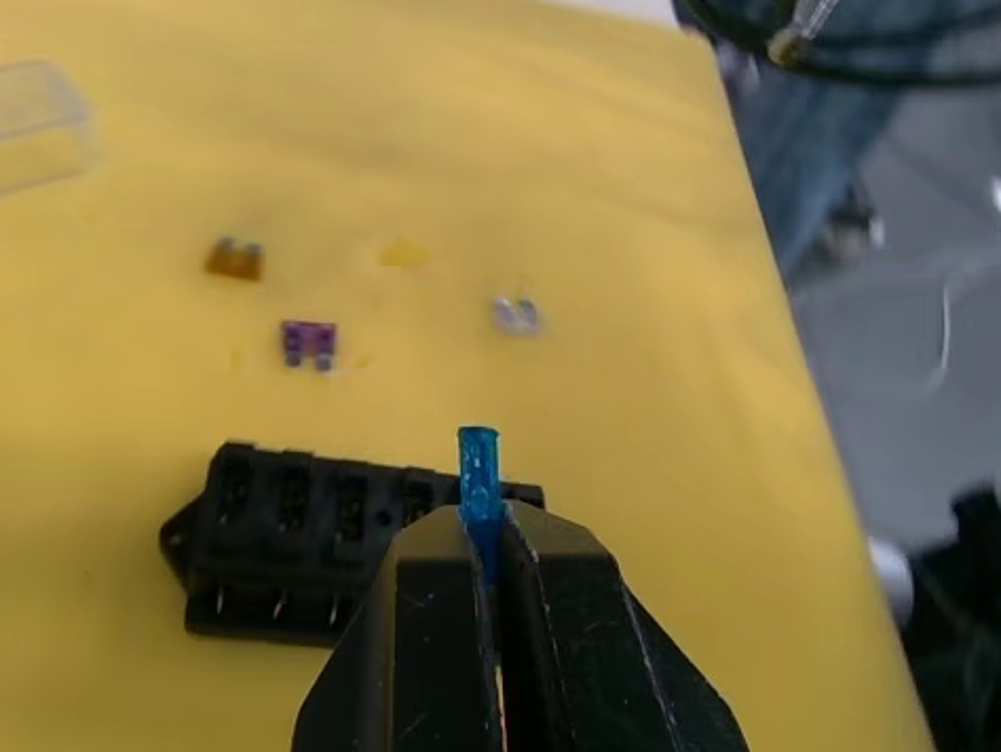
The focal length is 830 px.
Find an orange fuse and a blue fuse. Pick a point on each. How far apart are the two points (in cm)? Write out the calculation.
Orange fuse: pixel (231, 260), depth ≈ 29.6 cm
Blue fuse: pixel (480, 470), depth ≈ 9.5 cm
Offset in the image plane ≈ 9.9 cm
Depth offset = 29.6 − 9.5 = 20.1 cm
Straight-line distance = √(offset in the image plane² + depth offset²) = √(9.9² + 20.1²) = 22.4 cm
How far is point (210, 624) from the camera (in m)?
0.204
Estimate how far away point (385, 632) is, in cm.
6.8
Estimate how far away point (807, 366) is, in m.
0.335
